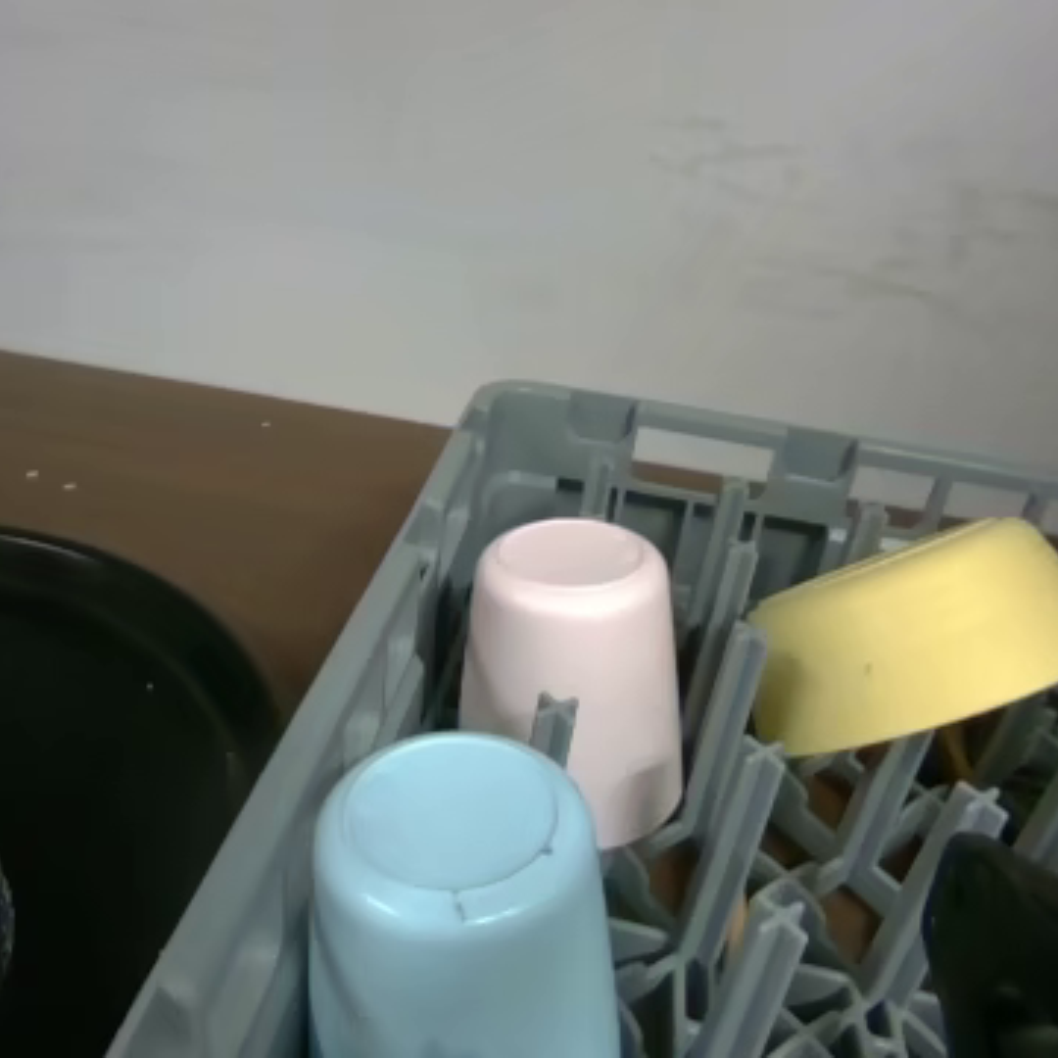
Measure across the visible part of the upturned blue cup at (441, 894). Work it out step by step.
Physical size: about 5.7 cm
Opposite edges: (312, 894), (603, 894)
Size in pixels = 603 - 312 = 291 px
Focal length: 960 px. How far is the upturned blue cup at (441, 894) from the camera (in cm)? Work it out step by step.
Depth = focal length * physical size / size in pixels = 960 * 5.7 / 291 = 18.8 cm
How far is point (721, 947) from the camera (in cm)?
27.4
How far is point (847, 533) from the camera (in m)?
0.428
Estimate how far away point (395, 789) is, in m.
0.200
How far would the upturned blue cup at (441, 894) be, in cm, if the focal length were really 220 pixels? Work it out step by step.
Depth = focal length * physical size / size in pixels = 220 * 5.7 / 291 = 4.3 cm
